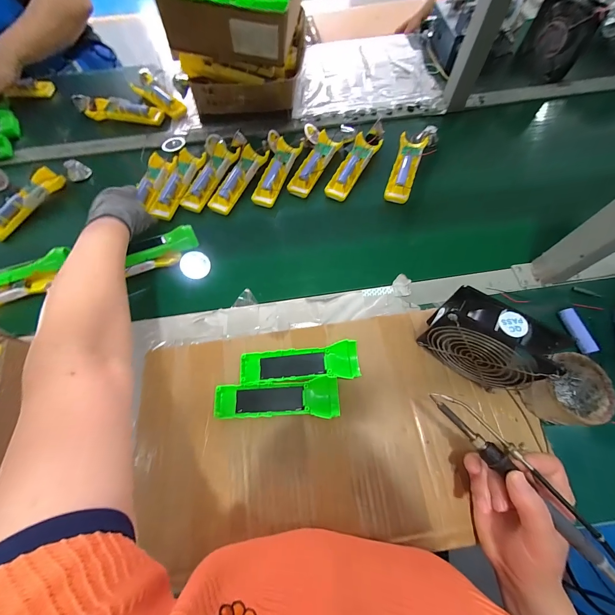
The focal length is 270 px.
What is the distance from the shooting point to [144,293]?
44.7 centimetres

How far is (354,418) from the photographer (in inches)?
14.49

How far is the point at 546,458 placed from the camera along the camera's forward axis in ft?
0.916

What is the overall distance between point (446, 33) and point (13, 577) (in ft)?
3.431

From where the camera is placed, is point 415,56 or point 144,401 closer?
point 144,401

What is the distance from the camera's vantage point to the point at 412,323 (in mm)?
408

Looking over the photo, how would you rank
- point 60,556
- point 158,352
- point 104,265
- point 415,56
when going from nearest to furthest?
1. point 60,556
2. point 104,265
3. point 158,352
4. point 415,56

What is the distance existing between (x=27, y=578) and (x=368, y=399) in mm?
327

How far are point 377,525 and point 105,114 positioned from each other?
90.8cm

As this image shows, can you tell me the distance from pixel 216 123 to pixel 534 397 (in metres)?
0.761

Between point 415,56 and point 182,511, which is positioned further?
point 415,56

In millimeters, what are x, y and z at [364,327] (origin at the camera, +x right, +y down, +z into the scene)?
(86, 30, 416)

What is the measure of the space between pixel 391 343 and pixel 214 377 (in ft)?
0.858

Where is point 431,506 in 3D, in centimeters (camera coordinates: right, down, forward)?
(14.6, 23.5, 32.4)

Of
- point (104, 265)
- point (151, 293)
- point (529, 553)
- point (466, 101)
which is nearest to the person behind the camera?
point (529, 553)

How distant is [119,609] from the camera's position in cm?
14.9

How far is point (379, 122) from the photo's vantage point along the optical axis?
0.573 meters

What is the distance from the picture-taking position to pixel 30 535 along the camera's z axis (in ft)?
0.524

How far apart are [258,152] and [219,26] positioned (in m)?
0.214

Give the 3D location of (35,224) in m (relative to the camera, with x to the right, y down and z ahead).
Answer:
(-0.537, -0.164, 0.541)

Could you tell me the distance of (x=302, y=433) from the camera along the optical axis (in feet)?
1.183

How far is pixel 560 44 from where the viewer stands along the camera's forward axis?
0.610 meters

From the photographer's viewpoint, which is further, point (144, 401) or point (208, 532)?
point (144, 401)
